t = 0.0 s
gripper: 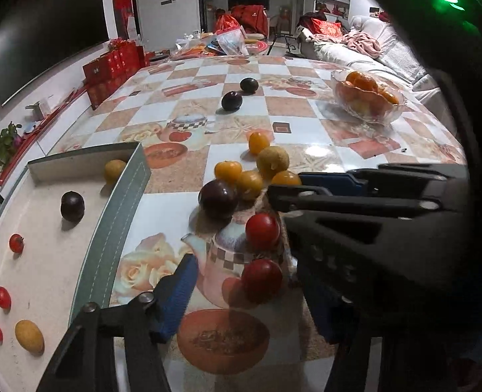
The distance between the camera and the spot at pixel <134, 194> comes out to 14.8 centimetres.
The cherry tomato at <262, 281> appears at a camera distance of 10.1 centimetres.
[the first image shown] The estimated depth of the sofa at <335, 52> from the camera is 128.9 centimetres.
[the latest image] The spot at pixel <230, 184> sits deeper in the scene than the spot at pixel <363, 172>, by 3.9 centimetres.
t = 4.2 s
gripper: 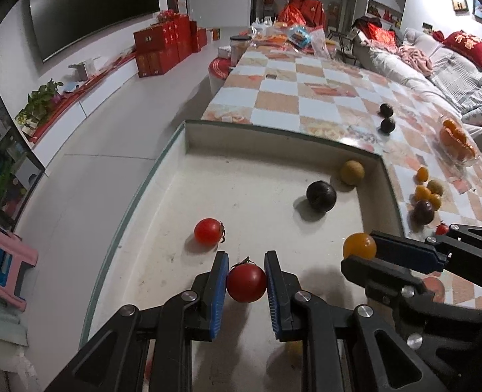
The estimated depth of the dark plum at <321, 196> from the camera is 15.6 centimetres.
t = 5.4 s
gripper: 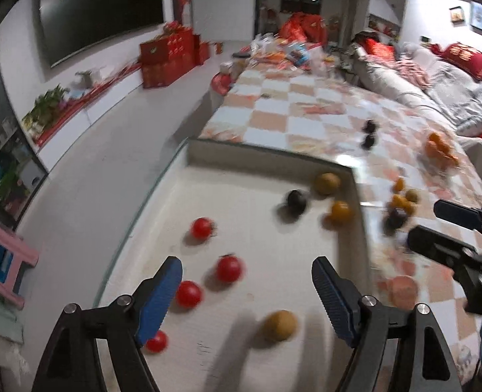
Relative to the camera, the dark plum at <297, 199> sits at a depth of 19.5 centimetres.
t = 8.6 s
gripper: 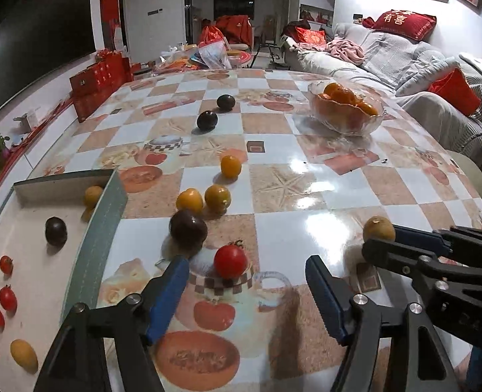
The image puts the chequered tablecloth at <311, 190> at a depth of 18.5 centimetres.
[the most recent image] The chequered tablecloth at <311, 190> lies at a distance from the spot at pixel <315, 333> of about 12.6 centimetres.
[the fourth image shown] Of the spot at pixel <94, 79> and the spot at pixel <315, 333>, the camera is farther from the spot at pixel <94, 79>.
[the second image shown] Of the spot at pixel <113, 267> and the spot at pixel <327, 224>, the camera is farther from the spot at pixel <327, 224>.
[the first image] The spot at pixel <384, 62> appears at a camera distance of 118.0 centimetres.
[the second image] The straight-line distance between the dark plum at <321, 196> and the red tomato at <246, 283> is 9.5 centimetres.
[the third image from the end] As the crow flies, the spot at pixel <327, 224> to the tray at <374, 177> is 8.1 centimetres.
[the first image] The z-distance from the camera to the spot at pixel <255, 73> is 36.0 centimetres.
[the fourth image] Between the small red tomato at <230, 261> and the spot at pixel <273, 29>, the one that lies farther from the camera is the spot at pixel <273, 29>.
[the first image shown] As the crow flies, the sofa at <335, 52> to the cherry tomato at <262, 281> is 191.7 centimetres.
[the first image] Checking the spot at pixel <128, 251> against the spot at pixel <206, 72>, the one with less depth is the spot at pixel <128, 251>.
